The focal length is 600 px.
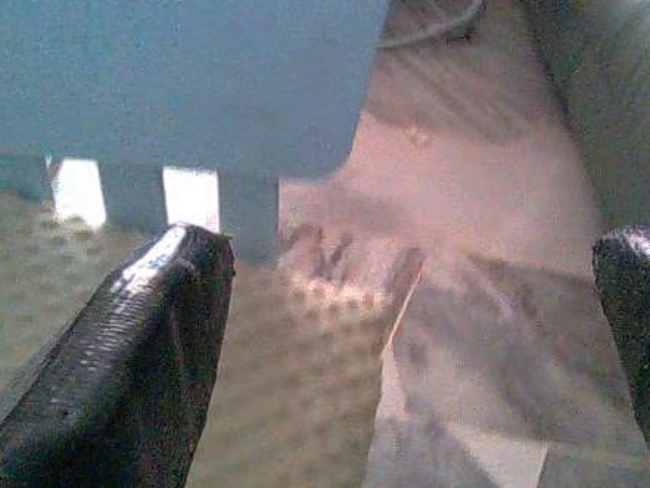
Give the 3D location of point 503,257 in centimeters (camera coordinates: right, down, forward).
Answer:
(30.1, 2.3, 99.1)

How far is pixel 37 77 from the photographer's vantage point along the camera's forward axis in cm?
40.8

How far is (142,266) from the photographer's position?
0.081 meters

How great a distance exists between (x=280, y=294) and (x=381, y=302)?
82 millimetres

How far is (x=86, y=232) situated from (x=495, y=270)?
2.268ft

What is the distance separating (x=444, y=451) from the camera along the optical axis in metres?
0.786

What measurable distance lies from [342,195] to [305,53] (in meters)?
0.689

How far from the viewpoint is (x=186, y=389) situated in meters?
0.084

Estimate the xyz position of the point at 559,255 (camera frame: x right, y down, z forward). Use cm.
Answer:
(40.1, 2.1, 99.7)

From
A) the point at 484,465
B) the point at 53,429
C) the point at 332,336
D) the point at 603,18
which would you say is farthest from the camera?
the point at 603,18

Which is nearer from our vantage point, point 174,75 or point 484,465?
point 174,75

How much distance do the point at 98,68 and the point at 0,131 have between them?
9.3 centimetres

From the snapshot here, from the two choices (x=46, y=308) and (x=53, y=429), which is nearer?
(x=53, y=429)

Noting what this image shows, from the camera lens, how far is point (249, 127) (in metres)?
0.420

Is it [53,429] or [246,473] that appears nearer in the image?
[53,429]

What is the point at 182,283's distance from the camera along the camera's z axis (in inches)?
3.16

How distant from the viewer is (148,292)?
0.076 m

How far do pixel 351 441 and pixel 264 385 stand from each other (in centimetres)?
6.6

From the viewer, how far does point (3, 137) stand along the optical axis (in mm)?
439

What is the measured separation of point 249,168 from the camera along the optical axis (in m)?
0.442

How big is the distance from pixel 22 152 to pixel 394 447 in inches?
22.32

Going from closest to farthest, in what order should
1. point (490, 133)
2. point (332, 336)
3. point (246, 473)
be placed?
point (246, 473) → point (332, 336) → point (490, 133)

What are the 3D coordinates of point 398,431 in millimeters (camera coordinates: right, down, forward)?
(99, 247, 801)
